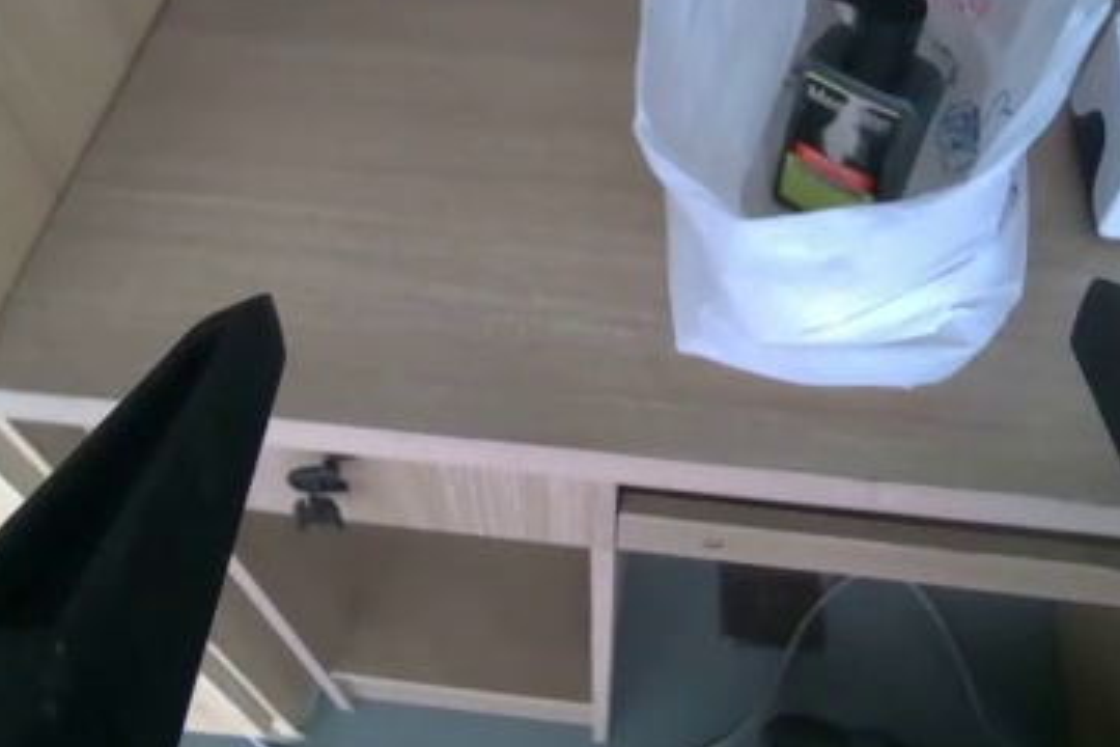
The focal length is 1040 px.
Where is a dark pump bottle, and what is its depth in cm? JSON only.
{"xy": [872, 85], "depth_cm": 46.8}
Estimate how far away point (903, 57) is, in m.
0.458
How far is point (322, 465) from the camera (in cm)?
52.1
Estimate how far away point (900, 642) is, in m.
1.130
